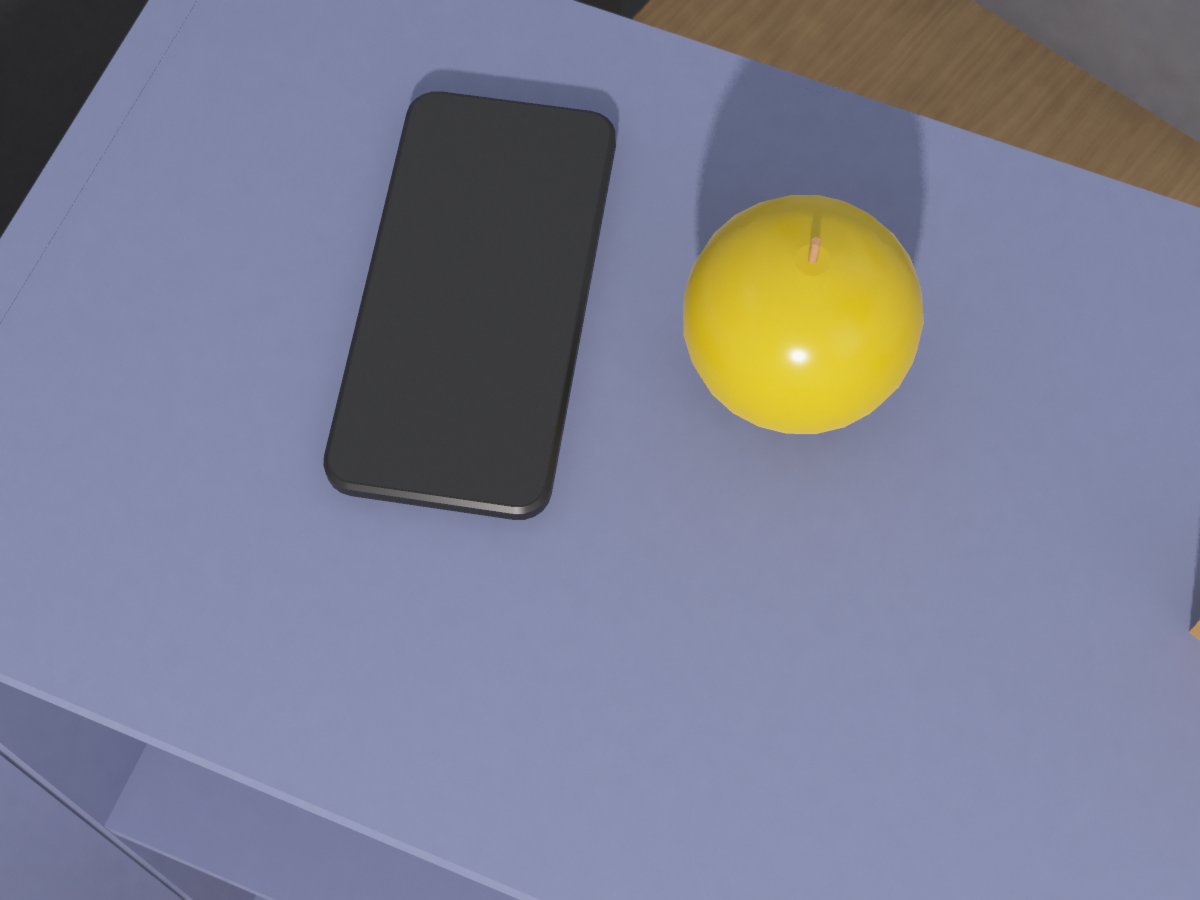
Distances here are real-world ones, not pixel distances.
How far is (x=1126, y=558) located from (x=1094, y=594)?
0.015 metres

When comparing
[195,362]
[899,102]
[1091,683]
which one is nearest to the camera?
[1091,683]

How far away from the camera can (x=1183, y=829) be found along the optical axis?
501mm

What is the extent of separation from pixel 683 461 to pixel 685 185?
3.79 inches

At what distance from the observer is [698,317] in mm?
515

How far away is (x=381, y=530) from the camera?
0.539 metres

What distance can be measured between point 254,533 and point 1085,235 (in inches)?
10.79

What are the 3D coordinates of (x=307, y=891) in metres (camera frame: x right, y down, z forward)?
(-0.128, 0.194, 0.800)

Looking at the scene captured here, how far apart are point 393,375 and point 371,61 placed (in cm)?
12.1

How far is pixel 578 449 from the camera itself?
0.548m

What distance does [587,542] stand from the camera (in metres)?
0.536

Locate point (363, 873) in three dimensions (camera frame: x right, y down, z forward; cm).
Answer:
(-10.4, 18.6, 80.3)

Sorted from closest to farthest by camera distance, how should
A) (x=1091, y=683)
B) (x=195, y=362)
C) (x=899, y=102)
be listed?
(x=1091, y=683) → (x=195, y=362) → (x=899, y=102)

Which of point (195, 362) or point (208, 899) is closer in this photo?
point (195, 362)

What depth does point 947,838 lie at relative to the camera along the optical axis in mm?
500

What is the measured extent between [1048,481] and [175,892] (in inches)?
24.27

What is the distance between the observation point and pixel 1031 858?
19.61 inches

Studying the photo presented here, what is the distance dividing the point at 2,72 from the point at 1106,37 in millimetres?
759

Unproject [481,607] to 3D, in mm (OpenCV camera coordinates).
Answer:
(-34, 46, 529)

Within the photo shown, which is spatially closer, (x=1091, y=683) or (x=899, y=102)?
(x=1091, y=683)

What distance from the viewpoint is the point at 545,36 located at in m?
0.609

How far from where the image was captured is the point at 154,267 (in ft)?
1.887
